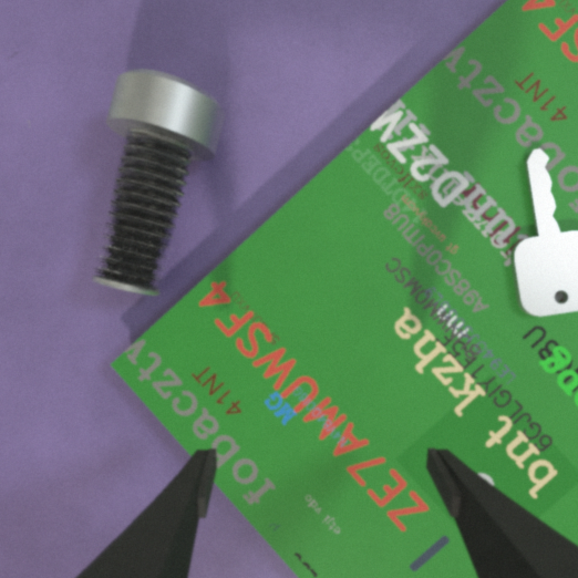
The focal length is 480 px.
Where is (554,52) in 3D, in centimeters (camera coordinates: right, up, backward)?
(7.7, 6.8, -13.9)

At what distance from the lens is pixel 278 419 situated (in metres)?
0.141

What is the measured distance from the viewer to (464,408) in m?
0.138

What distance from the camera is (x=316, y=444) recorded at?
14.0 cm

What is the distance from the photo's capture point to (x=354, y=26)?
0.152m

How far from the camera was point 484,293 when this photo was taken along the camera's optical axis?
0.139 meters

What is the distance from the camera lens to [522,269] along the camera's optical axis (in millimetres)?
135

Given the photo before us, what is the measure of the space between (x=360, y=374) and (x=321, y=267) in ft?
0.110

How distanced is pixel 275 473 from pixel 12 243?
0.112 m

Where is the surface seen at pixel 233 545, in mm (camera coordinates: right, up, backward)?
(-18, -82, -151)

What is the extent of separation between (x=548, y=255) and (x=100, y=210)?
13.7 cm

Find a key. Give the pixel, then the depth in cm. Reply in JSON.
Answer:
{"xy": [551, 255], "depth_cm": 13.5}

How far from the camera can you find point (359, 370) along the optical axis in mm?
140

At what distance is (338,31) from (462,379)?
114 millimetres

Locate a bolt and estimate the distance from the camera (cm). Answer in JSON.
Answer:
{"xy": [153, 168], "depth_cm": 13.1}

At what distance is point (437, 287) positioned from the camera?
0.139 m
